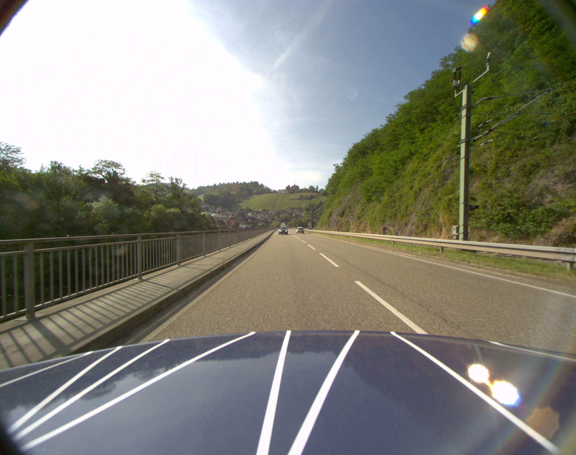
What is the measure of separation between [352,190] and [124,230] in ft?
151

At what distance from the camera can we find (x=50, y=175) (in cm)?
2408

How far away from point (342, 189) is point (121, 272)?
59768 mm

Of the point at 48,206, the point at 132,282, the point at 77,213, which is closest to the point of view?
the point at 132,282

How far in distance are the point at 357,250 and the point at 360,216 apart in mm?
29249

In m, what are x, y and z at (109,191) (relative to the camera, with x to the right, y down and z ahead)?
(-33.31, -7.09, 37.51)

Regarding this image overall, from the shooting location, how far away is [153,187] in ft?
212

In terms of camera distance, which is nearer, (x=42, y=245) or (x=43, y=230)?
(x=42, y=245)

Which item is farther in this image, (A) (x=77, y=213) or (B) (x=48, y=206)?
(A) (x=77, y=213)

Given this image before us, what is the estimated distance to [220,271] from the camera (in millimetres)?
7137

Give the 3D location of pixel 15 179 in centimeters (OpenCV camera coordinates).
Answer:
(-2893, -531, 2137)

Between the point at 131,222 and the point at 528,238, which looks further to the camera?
the point at 131,222

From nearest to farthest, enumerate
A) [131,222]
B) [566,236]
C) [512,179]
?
1. [566,236]
2. [512,179]
3. [131,222]

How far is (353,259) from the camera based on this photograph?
31.9 ft

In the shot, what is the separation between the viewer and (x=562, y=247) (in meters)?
11.4

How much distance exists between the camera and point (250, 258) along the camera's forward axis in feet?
36.5

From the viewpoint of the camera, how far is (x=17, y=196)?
19245 mm

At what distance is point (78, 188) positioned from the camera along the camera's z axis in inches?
993

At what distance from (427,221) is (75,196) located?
134 ft

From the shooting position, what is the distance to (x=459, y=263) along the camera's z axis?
7312 mm

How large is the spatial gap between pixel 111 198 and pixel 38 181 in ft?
46.3

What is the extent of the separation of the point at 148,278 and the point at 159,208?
48.3 metres

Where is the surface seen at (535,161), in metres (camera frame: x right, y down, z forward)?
(16.97, -4.71, 13.95)
